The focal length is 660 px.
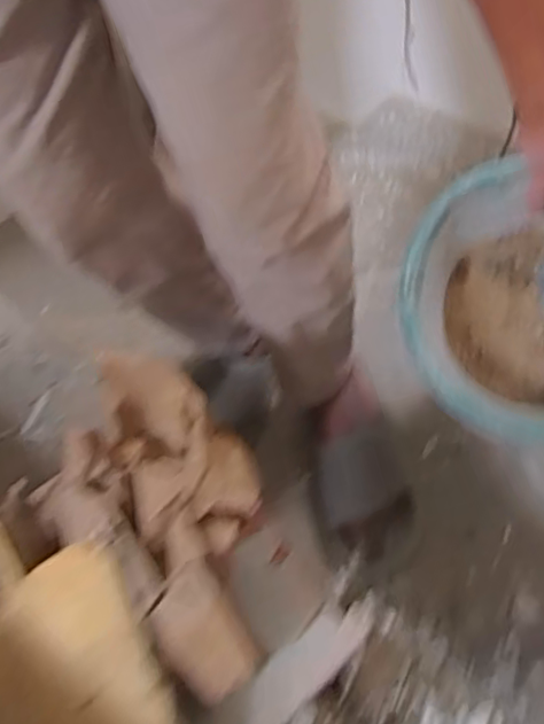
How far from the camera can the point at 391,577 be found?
2.539 feet

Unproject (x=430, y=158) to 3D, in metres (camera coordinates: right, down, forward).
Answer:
(0.319, -0.406, 1.250)

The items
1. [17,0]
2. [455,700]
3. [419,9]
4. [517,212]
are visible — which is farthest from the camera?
[419,9]

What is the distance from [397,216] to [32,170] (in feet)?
2.794

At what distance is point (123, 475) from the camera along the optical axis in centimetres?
58.0

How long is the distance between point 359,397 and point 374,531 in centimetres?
14.3

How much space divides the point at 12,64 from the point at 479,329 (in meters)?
0.520

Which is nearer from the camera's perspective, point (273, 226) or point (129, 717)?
point (273, 226)

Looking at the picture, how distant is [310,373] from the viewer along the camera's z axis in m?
0.727

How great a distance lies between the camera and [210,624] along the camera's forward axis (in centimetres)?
51.8

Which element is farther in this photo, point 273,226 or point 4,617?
point 4,617

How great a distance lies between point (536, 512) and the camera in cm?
77.5

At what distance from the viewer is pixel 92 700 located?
1.796 ft

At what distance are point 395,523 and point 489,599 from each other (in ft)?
0.397

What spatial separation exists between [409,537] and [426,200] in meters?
0.661

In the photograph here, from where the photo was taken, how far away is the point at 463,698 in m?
0.568

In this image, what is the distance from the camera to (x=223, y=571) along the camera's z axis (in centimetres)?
53.2

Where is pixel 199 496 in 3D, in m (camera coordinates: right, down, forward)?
(-0.049, 0.091, 0.550)

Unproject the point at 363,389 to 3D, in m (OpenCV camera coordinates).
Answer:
(0.113, 0.025, 0.817)

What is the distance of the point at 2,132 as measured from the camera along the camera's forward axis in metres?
0.452

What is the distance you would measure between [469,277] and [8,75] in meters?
0.508

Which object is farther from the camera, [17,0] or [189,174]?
[189,174]

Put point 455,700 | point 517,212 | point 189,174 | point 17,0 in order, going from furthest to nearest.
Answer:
point 517,212
point 455,700
point 189,174
point 17,0
